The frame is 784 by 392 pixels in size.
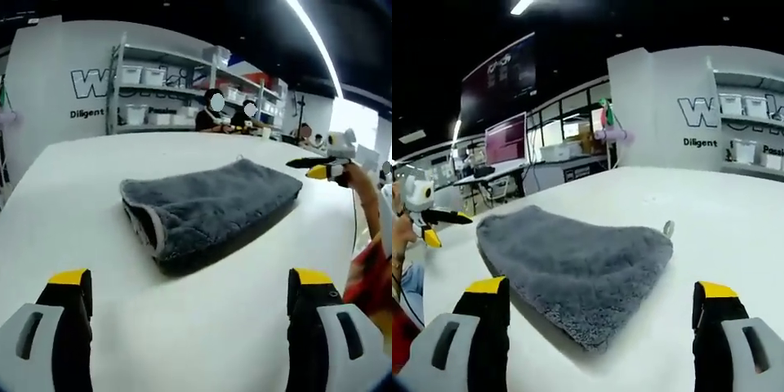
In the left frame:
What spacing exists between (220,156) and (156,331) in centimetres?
59.1

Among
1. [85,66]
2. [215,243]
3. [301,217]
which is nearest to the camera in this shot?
[215,243]

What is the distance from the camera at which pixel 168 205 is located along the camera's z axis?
0.198 metres

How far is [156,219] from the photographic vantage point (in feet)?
0.525

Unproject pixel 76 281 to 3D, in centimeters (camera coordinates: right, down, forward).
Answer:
(-7.0, 5.1, 7.5)

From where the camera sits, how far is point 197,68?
8.492 ft

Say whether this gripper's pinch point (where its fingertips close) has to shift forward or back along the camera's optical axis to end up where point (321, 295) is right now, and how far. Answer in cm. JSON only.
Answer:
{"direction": "back", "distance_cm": 6.4}

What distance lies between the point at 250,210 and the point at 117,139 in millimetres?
816

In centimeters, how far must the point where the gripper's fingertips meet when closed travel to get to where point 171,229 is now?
4.7

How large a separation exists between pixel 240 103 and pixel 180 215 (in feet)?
11.773

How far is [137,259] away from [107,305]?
0.216 feet

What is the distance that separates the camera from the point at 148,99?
98.87 inches

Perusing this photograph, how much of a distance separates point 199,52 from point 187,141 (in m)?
3.126

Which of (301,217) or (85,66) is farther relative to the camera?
(85,66)

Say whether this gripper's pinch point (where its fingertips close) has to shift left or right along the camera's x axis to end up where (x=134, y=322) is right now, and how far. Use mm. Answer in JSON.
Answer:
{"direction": "left", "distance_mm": 42}

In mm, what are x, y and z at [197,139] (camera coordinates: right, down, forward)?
(8, -308, 921)

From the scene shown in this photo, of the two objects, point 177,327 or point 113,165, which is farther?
point 113,165

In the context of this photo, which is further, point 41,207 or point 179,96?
point 179,96

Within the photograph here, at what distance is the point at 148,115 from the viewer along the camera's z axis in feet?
8.030

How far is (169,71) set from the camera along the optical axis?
247.7cm

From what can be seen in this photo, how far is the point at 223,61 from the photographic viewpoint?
2375mm

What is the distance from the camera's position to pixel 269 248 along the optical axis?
212mm

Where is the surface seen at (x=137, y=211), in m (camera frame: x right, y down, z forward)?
(-0.067, 0.018, 0.187)

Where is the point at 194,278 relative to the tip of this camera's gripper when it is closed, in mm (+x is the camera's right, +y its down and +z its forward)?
(7, 34, 39)

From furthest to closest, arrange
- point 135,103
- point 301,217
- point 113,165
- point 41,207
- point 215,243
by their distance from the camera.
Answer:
point 135,103 → point 113,165 → point 301,217 → point 41,207 → point 215,243

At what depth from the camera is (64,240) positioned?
0.564 ft

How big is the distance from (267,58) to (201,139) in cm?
444.5
